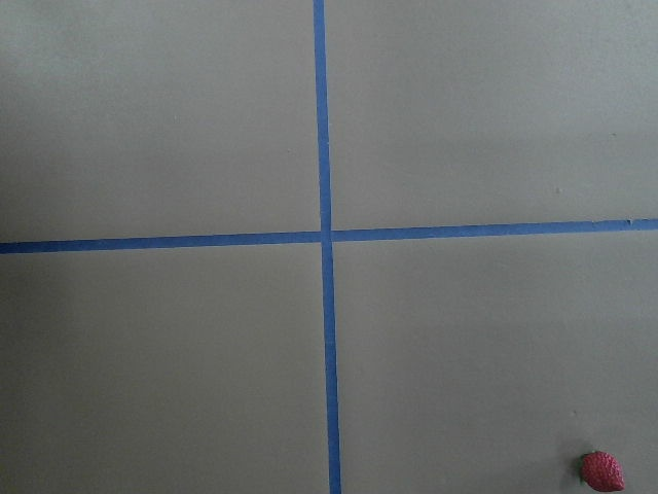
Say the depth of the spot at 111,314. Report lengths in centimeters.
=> 42.3
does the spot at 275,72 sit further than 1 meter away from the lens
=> no
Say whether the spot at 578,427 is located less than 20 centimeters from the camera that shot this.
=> no
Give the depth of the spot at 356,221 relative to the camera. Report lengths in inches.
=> 16.7
